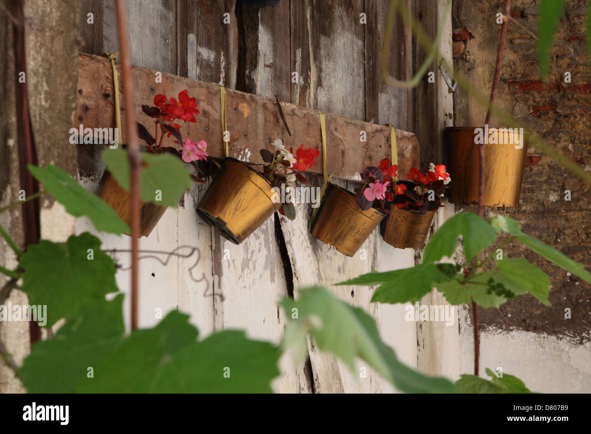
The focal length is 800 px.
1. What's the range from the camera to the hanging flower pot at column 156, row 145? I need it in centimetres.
I'd estimate 145.9 cm.
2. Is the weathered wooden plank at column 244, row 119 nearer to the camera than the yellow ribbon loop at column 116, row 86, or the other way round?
The nearer one is the yellow ribbon loop.
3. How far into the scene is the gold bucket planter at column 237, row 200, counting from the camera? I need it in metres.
The depth is 1.559 m.
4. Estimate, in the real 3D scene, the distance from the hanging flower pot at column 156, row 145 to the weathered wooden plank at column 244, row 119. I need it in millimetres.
269 mm or so.
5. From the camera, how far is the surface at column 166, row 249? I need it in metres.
I'd say 1.591 m.
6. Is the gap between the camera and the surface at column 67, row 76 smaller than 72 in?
yes
